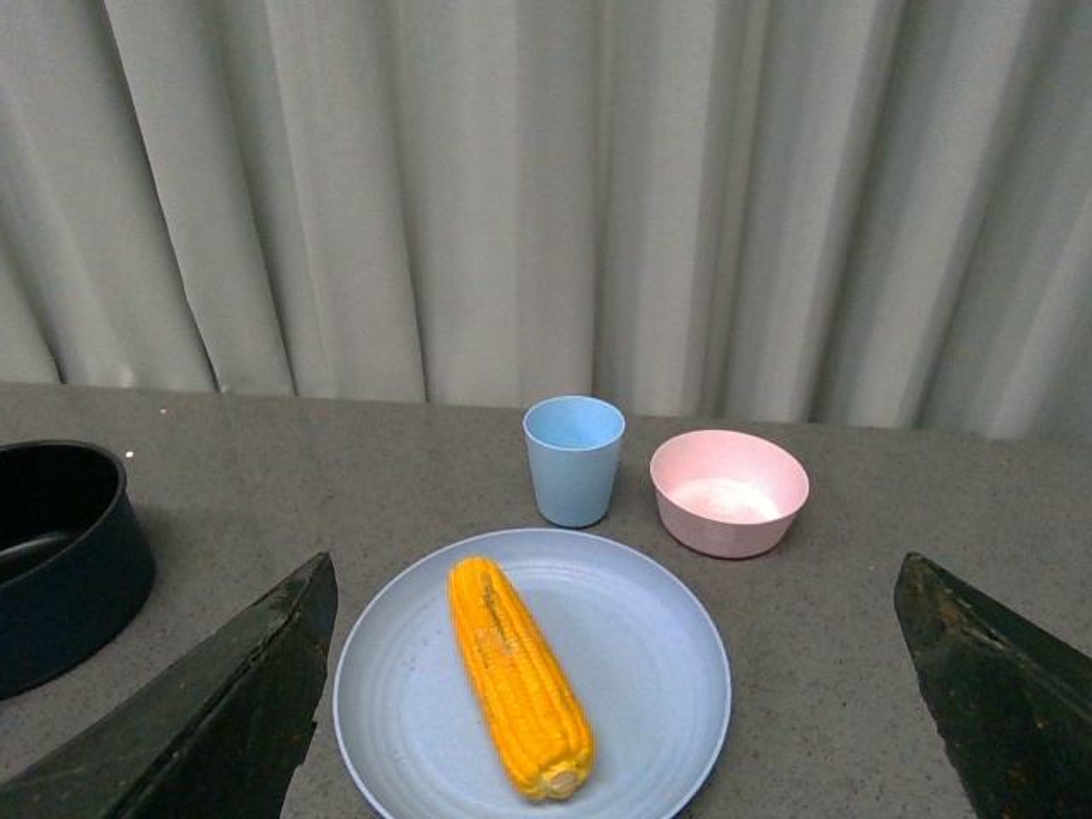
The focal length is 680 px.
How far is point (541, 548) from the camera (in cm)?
48.8
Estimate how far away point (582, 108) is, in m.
0.551
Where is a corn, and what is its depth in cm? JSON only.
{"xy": [536, 720], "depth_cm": 33.5}
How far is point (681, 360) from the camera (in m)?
0.658
